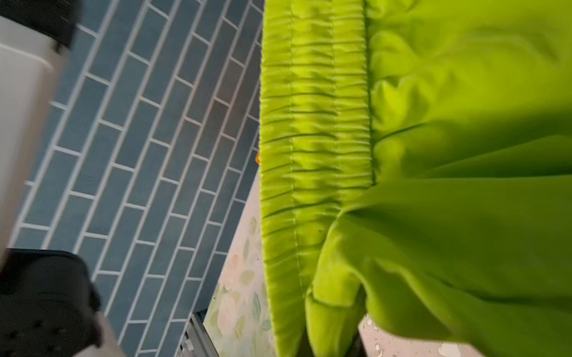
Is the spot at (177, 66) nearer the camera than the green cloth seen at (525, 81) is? no
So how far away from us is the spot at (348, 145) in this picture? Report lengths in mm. around 121 mm
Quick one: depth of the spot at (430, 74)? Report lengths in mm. around 113 mm
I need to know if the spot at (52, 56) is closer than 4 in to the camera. no
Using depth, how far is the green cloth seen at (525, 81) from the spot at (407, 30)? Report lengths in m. around 0.055 m
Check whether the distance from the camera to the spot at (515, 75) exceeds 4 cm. yes
